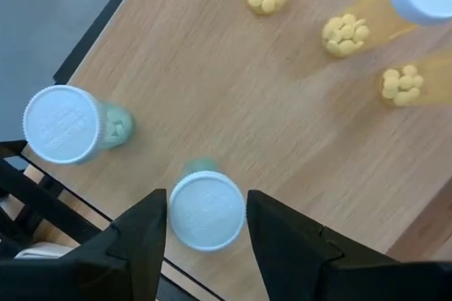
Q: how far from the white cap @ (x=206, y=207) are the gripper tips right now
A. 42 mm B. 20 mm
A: B
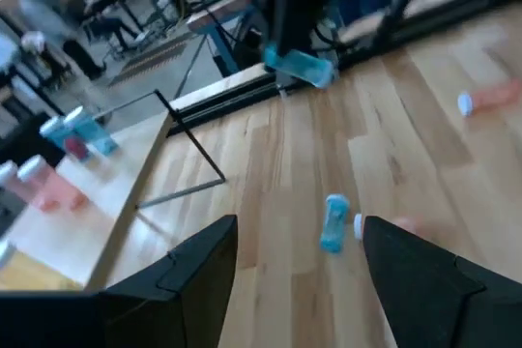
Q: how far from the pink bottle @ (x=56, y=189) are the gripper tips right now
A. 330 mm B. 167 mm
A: A
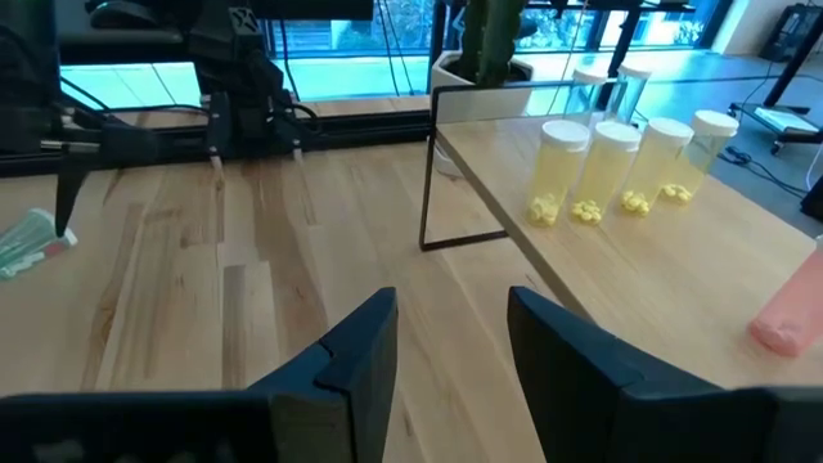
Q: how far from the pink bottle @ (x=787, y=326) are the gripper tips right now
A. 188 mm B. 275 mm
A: A
